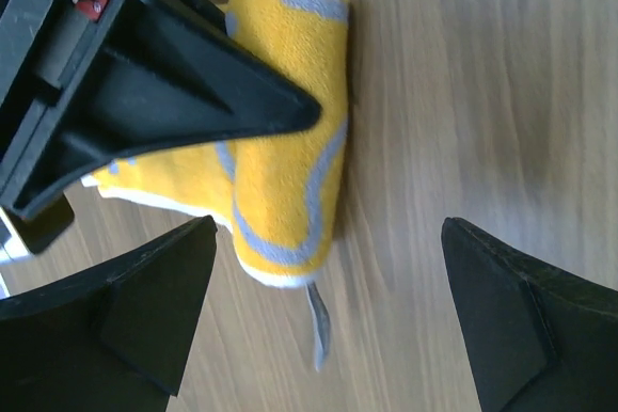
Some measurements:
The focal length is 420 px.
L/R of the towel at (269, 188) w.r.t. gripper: left
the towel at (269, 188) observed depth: 18.0 centimeters
